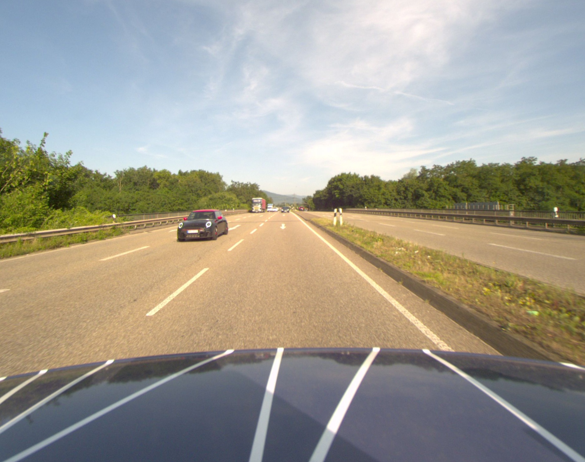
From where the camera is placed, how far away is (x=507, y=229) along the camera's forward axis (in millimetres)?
18757

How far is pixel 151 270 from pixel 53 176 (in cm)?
1500

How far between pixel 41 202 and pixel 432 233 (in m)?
21.6

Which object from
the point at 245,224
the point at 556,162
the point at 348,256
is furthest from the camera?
the point at 556,162

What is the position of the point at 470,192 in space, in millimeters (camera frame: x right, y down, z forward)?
(44230, -9977, 72408)

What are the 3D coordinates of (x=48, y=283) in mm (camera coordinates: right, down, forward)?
(-5773, 1229, 6572)

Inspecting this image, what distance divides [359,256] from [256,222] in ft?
65.6

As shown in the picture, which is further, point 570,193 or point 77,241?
point 570,193

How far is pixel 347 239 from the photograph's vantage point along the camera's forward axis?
1128 cm

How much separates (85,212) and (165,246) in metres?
7.25

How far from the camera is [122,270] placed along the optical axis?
769 cm

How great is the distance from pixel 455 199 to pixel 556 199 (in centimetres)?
2058

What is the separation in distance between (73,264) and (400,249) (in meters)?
10.1

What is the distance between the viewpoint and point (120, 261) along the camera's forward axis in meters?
8.92

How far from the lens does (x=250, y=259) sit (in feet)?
28.6

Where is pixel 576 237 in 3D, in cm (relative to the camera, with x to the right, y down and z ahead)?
(1415, 24, 1490)

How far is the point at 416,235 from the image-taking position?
1399 centimetres

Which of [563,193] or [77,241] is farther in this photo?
[563,193]

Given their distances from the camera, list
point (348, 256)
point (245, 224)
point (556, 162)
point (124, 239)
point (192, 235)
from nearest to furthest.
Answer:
1. point (348, 256)
2. point (192, 235)
3. point (124, 239)
4. point (245, 224)
5. point (556, 162)

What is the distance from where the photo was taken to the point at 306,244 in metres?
11.8

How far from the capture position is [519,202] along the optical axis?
7139 cm

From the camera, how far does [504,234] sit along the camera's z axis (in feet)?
51.0

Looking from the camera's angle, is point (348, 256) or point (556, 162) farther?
point (556, 162)
